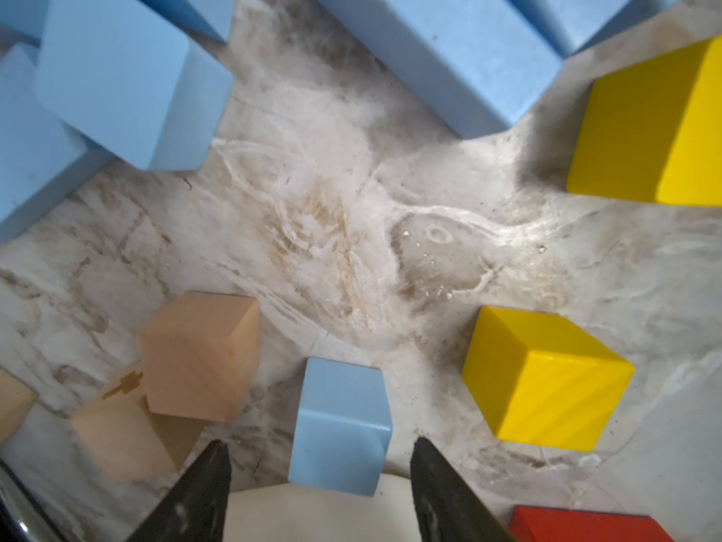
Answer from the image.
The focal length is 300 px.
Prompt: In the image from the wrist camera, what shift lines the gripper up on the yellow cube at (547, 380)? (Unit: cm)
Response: Lining the jaws up with the yellow cube at (547, 380) requires a translation of 6.2 cm to the right and 2.7 cm up.

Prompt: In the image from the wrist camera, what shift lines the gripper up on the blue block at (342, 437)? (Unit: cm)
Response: Lining the jaws up with the blue block at (342, 437) requires a translation of 0.6 cm to the right and 0.7 cm up.

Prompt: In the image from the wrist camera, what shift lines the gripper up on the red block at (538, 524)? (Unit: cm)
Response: Lining the jaws up with the red block at (538, 524) requires a translation of 9.3 cm to the right and 5.8 cm down.

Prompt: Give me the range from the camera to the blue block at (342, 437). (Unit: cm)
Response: Seen from the camera, the blue block at (342, 437) lies at a depth of 9.2 cm.

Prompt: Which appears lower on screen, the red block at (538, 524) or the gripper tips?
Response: The red block at (538, 524) is lower in the shot.

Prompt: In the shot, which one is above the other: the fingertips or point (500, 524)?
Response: In the shot, the fingertips are above point (500, 524).

